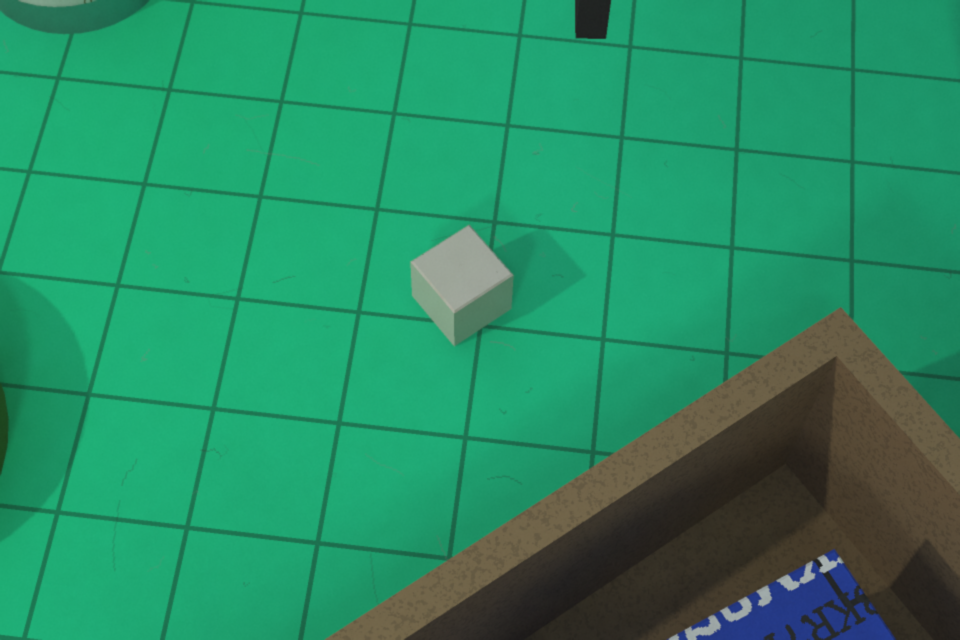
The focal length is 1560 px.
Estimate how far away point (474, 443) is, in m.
0.479
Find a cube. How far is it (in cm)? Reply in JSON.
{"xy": [461, 285], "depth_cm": 47.9}
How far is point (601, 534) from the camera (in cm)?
40.8
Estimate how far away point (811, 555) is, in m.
0.460
